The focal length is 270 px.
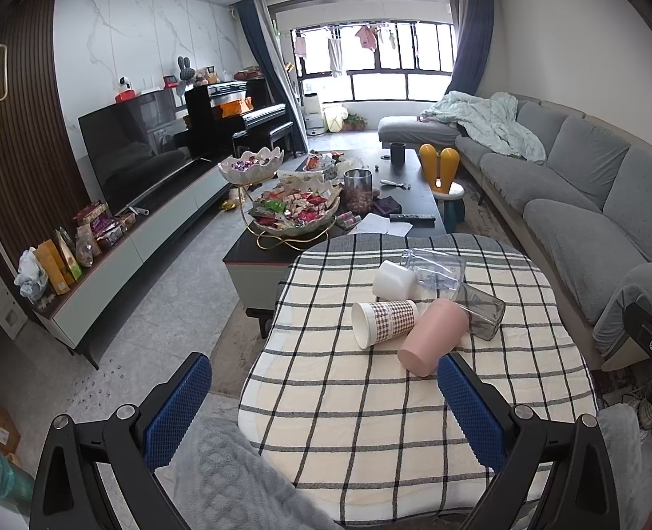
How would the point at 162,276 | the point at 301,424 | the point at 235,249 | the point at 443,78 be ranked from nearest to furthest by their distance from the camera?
the point at 301,424 < the point at 235,249 < the point at 162,276 < the point at 443,78

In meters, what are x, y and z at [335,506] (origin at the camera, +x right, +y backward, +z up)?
(0.012, -0.225, -0.281)

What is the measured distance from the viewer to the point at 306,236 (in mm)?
769

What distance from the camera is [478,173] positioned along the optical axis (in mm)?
1665

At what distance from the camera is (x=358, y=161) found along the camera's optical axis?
1.11 meters

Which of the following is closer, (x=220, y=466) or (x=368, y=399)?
(x=220, y=466)

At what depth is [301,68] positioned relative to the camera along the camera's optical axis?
3730 mm

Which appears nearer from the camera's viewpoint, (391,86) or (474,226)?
(474,226)

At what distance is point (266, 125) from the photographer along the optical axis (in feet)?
8.60

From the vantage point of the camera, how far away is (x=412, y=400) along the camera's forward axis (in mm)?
329

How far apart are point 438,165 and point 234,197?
162.5 centimetres

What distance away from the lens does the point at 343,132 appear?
4279 millimetres

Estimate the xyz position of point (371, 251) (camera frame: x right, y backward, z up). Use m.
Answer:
(0.101, -0.605, 0.030)

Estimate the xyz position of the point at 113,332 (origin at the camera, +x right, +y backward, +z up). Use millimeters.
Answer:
(-1182, -1138, -361)

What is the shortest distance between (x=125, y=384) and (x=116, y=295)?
493 millimetres

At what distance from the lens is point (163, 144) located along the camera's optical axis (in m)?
1.72

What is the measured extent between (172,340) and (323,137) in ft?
12.74

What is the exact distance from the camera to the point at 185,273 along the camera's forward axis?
149.3 centimetres

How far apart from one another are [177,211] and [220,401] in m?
1.28

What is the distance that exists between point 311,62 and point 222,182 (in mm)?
3158

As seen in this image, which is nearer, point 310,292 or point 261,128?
point 310,292

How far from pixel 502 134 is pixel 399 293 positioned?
201.5 cm

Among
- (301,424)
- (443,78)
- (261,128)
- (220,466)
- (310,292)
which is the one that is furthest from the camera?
(443,78)
